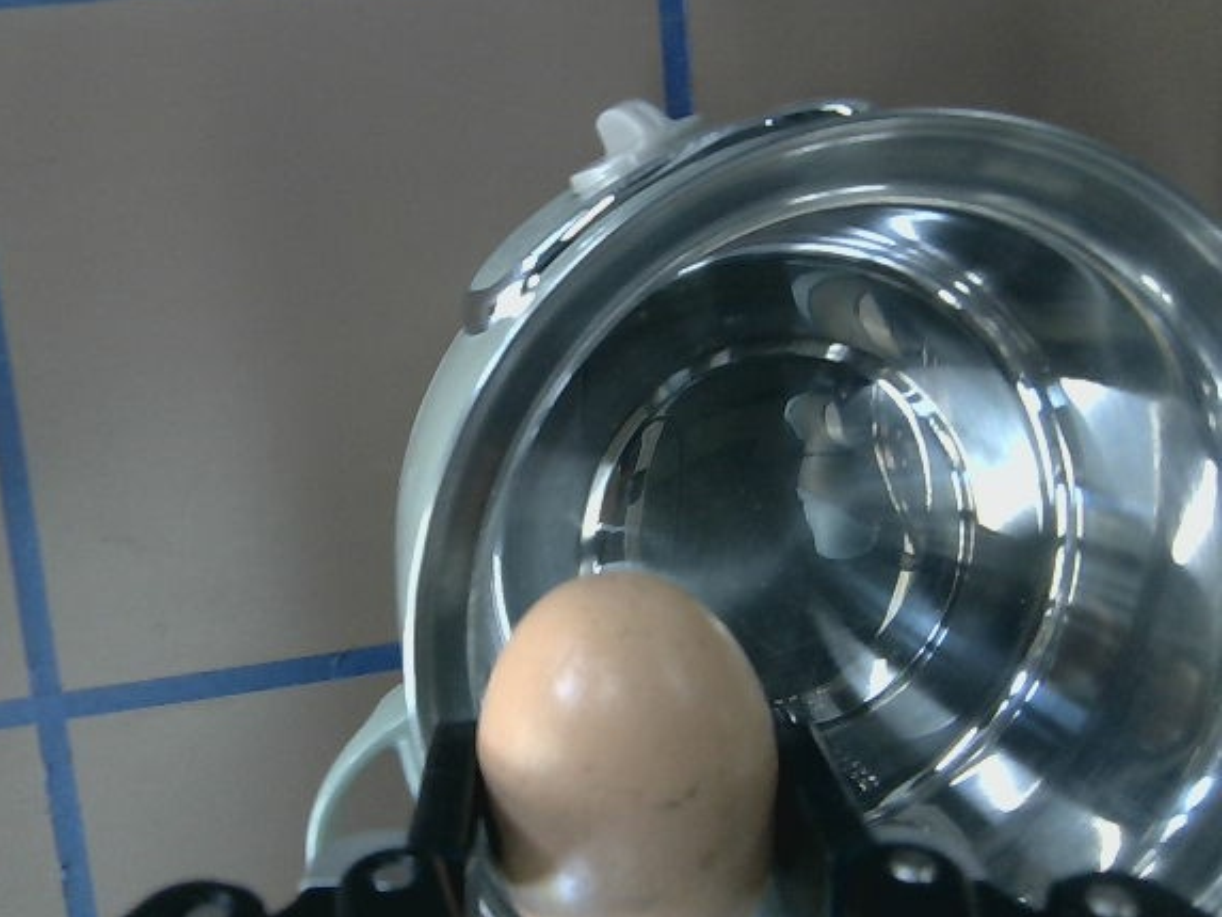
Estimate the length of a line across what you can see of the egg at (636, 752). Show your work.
Real span ≈ 4.0 cm
Edges: (478, 752), (775, 752)
Span in pixels = 775 - 478 = 297 px
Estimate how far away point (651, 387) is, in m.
0.318
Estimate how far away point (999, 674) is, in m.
0.317
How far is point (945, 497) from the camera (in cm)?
32.7
